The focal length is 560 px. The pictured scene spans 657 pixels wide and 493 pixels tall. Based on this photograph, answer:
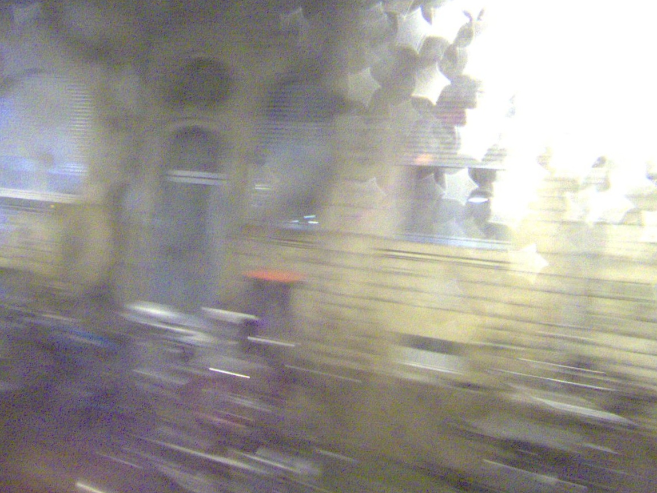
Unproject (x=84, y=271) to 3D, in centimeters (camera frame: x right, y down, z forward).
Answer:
(-372, 37, 840)

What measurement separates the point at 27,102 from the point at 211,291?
4.46 meters

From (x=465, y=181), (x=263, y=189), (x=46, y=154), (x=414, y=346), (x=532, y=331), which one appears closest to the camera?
(x=532, y=331)

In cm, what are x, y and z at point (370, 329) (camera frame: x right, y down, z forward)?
(52, 100, 708)

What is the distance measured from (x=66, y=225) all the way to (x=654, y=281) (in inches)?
307

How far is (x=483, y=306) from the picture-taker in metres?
6.61

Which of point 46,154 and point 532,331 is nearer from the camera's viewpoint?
point 532,331

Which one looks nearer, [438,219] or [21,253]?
[438,219]

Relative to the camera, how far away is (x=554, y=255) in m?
6.41

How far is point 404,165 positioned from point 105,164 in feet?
14.7

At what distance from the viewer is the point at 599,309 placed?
6.01 m

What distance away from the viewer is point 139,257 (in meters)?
8.28

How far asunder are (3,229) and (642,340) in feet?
29.5

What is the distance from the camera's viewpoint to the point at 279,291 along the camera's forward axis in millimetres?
6909

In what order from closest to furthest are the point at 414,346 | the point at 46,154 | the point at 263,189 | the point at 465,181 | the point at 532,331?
the point at 532,331, the point at 414,346, the point at 465,181, the point at 263,189, the point at 46,154

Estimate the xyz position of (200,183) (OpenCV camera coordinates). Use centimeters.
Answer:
(-190, -89, 832)

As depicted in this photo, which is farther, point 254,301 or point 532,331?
point 254,301

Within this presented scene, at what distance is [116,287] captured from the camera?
27.1 feet

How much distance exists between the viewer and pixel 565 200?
647cm

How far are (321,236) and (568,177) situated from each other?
2969 mm

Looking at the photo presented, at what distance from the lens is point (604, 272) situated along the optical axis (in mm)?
6027

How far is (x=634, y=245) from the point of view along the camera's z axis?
19.6ft

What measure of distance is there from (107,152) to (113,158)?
155 mm
